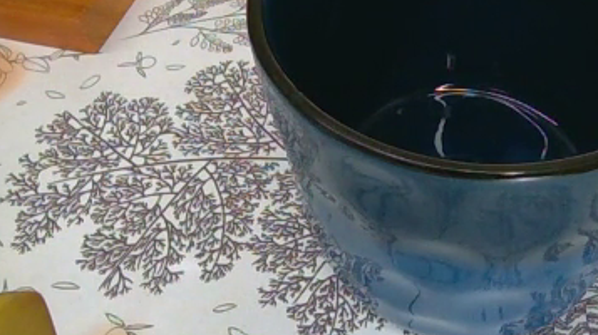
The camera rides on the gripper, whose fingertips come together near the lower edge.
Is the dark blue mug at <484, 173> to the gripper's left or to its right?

right

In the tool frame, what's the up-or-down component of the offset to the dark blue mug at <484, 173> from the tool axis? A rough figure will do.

up by 0.02 m

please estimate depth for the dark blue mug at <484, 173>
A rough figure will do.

roughly 0.10 m

